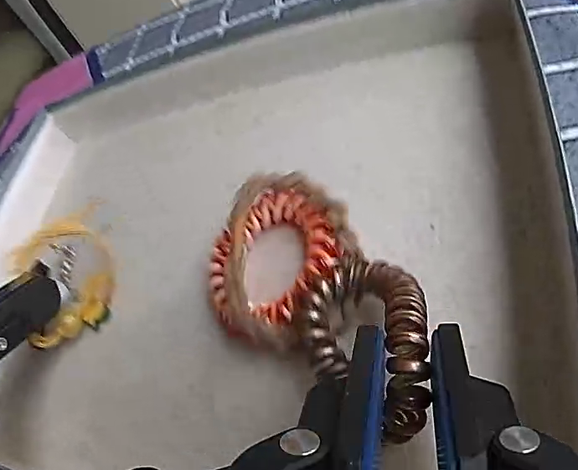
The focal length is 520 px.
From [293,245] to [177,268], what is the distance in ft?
0.183

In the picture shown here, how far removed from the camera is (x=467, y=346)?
14.1cm

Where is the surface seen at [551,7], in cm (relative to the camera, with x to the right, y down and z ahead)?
(11.9, -10.8, 20.3)

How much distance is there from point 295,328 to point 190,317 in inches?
2.06

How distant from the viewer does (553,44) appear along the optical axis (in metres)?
0.190

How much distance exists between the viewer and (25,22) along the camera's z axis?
3.270ft

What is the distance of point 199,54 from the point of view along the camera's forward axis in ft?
0.835

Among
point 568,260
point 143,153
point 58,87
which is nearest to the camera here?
point 568,260

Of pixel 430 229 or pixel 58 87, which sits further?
pixel 58 87

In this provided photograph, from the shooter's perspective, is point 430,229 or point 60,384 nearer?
point 430,229

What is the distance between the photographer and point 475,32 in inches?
8.06

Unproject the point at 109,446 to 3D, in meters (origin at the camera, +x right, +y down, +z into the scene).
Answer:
(-0.073, 0.081, 0.181)

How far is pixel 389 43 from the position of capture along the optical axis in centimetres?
22.3

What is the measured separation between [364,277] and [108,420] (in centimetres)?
11.9

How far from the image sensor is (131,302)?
0.216 metres

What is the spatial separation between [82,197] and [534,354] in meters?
0.252

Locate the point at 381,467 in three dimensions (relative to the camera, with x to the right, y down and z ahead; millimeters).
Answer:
(23, 66, 133)

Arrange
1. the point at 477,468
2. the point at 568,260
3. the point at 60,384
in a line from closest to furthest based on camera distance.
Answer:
the point at 477,468 → the point at 568,260 → the point at 60,384

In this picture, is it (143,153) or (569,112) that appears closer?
(569,112)

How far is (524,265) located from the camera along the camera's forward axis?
14.6 centimetres

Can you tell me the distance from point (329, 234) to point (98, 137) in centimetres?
20.7

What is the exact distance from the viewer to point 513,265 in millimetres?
148

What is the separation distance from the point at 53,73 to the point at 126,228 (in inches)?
11.75
